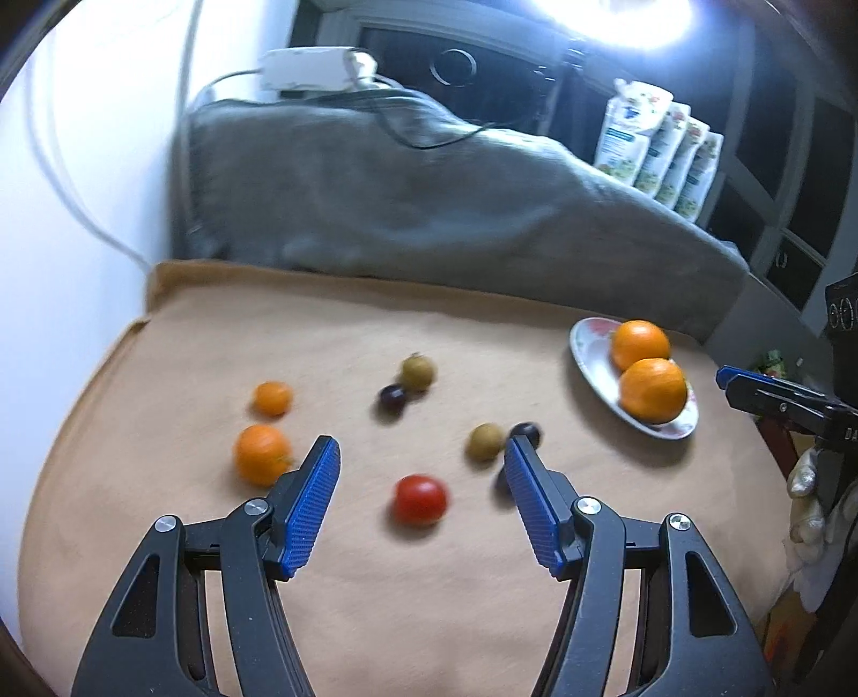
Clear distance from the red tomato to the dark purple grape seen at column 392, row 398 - 0.06 m
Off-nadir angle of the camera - 50 deg
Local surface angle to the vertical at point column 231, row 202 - 7 deg
